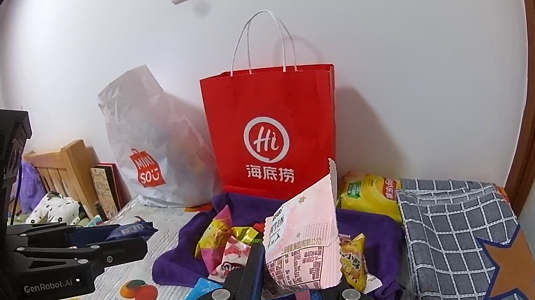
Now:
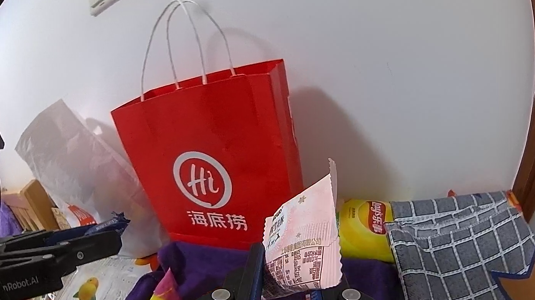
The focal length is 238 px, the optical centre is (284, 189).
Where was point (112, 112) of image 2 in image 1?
[201, 81]
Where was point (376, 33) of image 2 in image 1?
[398, 53]
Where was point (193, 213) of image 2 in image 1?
[251, 167]
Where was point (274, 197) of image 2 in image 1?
[319, 156]
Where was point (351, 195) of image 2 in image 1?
[370, 170]
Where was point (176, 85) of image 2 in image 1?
[250, 71]
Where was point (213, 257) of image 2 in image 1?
[259, 205]
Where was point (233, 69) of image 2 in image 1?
[296, 66]
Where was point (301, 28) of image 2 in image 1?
[346, 43]
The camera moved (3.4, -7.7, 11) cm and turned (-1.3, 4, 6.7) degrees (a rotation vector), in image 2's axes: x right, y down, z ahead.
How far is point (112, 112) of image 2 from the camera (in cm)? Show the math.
Match in image 1: (201, 81)
Lens distortion: too large to triangulate
Depth ≈ 23.5 cm
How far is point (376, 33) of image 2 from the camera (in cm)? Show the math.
Match in image 1: (398, 53)
Lens distortion: too large to triangulate
Depth ≈ 25.3 cm
